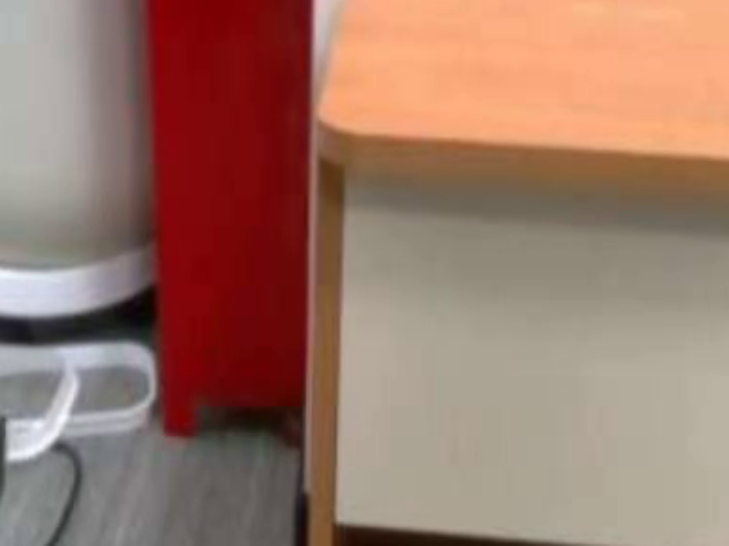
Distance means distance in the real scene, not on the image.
[INFO] the point at (x=305, y=106) distance from the point at (x=174, y=8): 14.3 cm
[INFO] the point at (x=382, y=210) depth: 42.0 cm
[INFO] range to the point at (x=101, y=19): 101.2 cm
[INFO] the point at (x=518, y=318) distance from lens: 43.7 cm
[INFO] nearest pick (the point at (x=305, y=106), the point at (x=68, y=371)): The point at (x=305, y=106)
[INFO] the point at (x=0, y=388) camera distance: 105.6 cm
[INFO] the point at (x=174, y=8) range from camera: 89.2 cm
